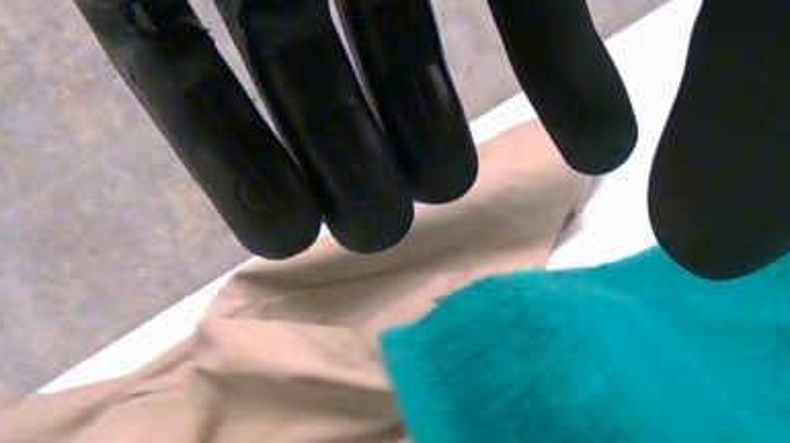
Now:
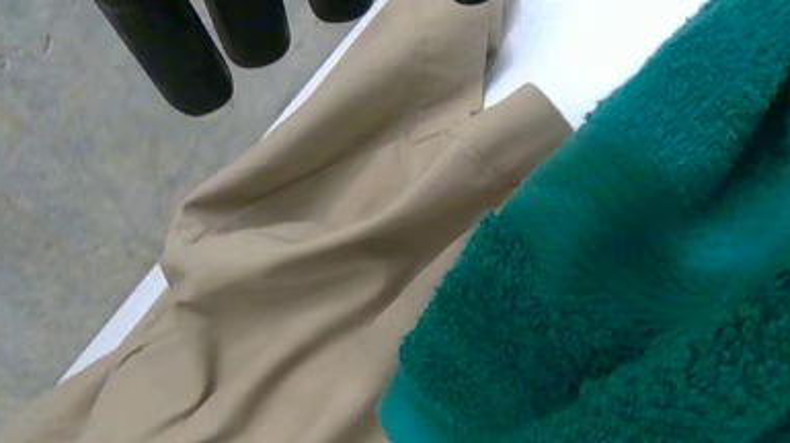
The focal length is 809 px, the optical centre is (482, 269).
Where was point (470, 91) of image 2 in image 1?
[540, 245]
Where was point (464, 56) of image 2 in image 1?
[545, 213]
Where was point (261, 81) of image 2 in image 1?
hidden
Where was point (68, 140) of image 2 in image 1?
[147, 161]
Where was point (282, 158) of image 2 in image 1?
[342, 257]
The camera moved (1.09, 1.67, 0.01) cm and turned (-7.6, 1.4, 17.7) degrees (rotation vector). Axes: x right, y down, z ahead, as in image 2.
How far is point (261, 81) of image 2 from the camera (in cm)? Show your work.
In image 1: hidden, so can't triangulate
Depth by eye: about 60.3 cm
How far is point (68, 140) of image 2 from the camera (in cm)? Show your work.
In image 1: (147, 161)
Lens distortion: small
With the camera's turn undone = (147, 161) rotated by (7.6, -1.4, -17.7) degrees = (83, 164)
Parallax in y = 164 - 140 = 24 px
Pixels from centre = 164 - 269 = -105 px
Depth = (focal length * move down - pixels from centre * move ahead) / parallax = (809 * 1.67 - (-105) * 0.01) / 24 = (1351.03 - (-1.05)) / 24 = 1352.08 / 24 = 56.3 cm
